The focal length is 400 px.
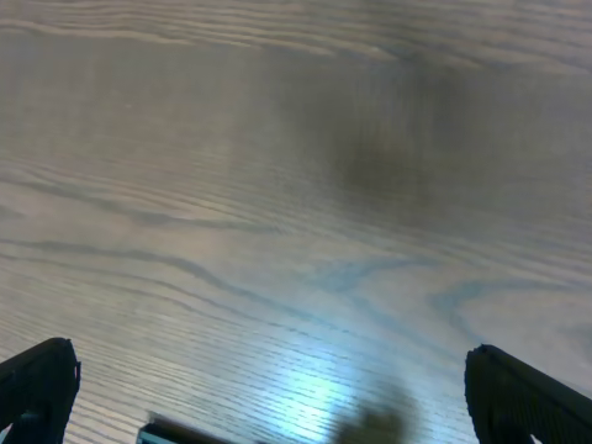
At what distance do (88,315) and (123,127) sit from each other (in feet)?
0.671

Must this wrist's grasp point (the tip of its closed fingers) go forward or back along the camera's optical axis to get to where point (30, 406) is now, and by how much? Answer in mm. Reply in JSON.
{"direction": "back", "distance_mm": 19}

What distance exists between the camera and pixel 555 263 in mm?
335

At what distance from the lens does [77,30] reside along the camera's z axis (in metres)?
0.460

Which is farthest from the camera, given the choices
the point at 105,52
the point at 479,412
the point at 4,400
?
the point at 105,52

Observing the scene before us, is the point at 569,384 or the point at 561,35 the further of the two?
the point at 561,35

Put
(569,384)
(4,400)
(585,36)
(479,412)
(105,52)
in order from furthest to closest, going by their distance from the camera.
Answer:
1. (105,52)
2. (585,36)
3. (569,384)
4. (479,412)
5. (4,400)

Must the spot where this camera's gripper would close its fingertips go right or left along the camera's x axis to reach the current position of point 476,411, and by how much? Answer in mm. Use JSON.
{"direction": "right", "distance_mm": 48}

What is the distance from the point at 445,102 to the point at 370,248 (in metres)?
0.149

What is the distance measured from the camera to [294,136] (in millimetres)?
391

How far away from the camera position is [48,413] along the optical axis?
82 millimetres

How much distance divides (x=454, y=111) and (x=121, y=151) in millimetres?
338

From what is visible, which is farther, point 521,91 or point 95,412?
point 95,412

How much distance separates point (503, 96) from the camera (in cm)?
36.1

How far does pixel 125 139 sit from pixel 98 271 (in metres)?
0.145

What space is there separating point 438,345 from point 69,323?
36.6 centimetres

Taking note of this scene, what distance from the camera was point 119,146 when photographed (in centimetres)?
42.6

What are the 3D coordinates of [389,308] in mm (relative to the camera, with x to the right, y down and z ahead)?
(80, 76, 353)

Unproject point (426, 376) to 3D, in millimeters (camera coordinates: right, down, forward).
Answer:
(108, 130, 341)

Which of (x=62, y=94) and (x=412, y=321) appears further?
(x=62, y=94)

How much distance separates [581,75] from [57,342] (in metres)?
0.426

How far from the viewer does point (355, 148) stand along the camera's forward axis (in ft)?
1.242

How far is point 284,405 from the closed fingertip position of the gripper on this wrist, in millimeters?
294

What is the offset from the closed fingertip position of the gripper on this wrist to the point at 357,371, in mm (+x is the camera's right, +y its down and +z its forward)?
(59, 97, 257)

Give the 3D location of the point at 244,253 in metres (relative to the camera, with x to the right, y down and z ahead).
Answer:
(-0.050, 0.030, 0.384)

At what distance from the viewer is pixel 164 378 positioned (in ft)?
1.254

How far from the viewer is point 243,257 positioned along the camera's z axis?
38.4cm
